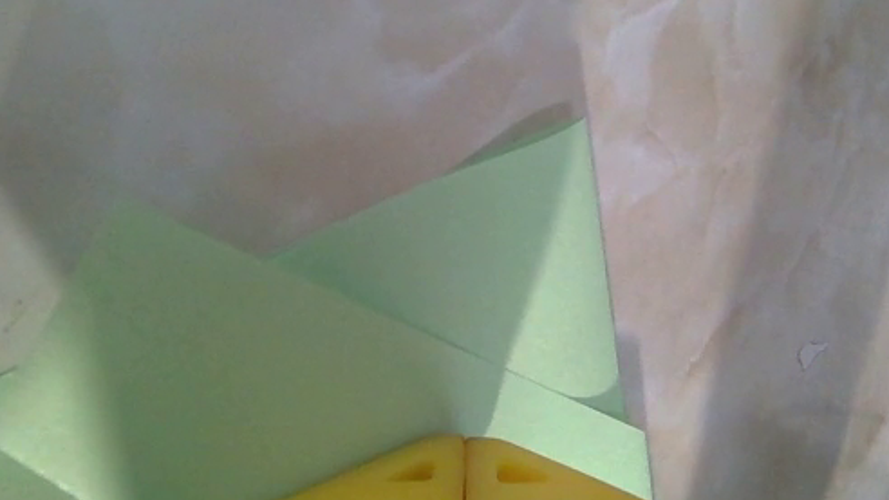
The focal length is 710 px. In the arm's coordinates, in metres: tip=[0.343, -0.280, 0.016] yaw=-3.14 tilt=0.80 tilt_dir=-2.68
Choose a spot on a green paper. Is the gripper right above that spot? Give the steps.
Green paper: pixel (483, 255)
Where the gripper would land: (452, 468)
Offset right in the image ≈ 0.004 m
Offset up in the image ≈ 0.029 m
Image right, in the arm's axes = (cos(yaw), sin(yaw)) = (cos(-3.14), sin(-3.14)) = (-1.000, -0.002)
Image up, in the arm's axes = (-sin(yaw), cos(yaw)) = (0.002, -1.000)
Move = offset right · image right + offset up · image up = 0.004 · (-1.000, -0.002) + 0.029 · (0.002, -1.000) = (-0.004, -0.029) m
Target = tip + move = (0.343, -0.280) + (-0.004, -0.029) = (0.339, -0.309) m
Distance to move = √((-0.004)² + (-0.029)²) = 0.029 m
Lined up (within 0.02 m)? 0.029 ≥ 0.02, so no
